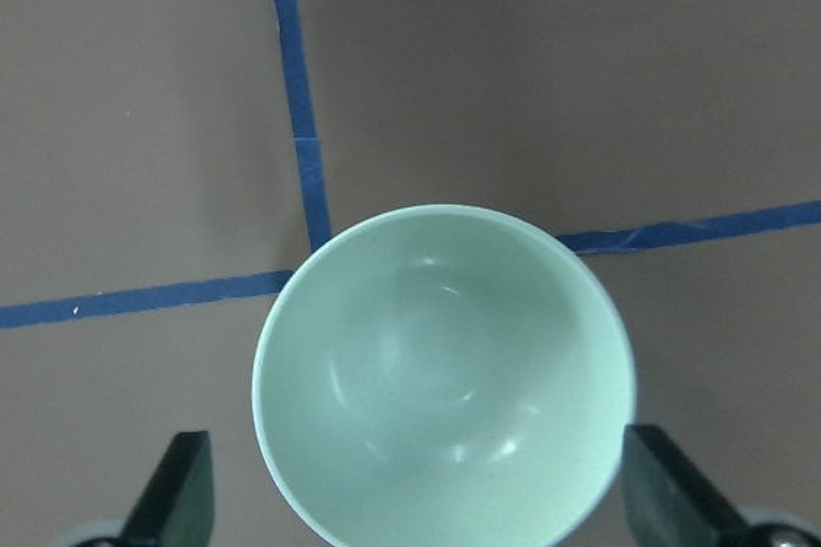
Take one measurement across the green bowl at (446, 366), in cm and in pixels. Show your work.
Physical size ≈ 13.3 cm
Edges: (253, 375), (633, 375)
Size in pixels = 633 - 253 = 380 px
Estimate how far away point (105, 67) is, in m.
0.278
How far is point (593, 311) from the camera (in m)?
0.239
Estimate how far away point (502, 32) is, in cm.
27.9
